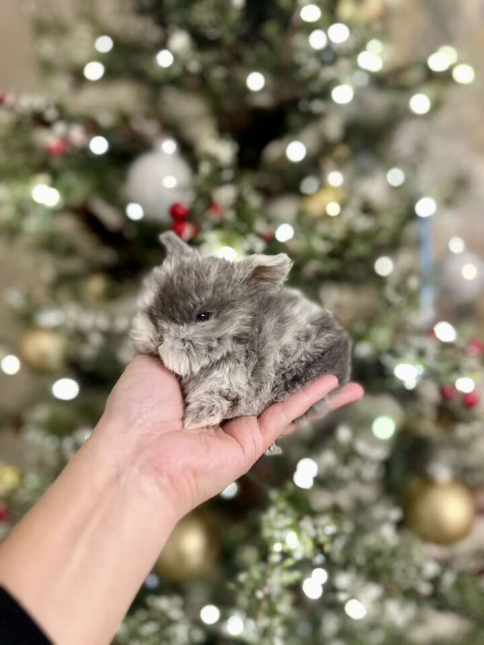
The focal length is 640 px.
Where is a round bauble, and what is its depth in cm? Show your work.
Location: (159, 183)
Opposite edges: (150, 219), (167, 154)
Span in pixels = sqrt((167 - 150)^2 + (219 - 154)^2) = 67 px
Actual span: about 7.3 cm
Depth = focal length * actual span / span in pixels = 640 * 7.3 / 67 = 69.7 cm
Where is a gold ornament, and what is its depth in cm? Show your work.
Location: (189, 549)
Opposite edges: (169, 579), (209, 518)
Span in pixels = sqrt((209 - 169)^2 + (579 - 518)^2) = 73 px
Actual span: about 7.7 cm
Depth = focal length * actual span / span in pixels = 640 * 7.7 / 73 = 67.5 cm
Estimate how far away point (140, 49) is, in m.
0.754
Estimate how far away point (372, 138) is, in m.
0.803
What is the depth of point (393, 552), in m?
0.690
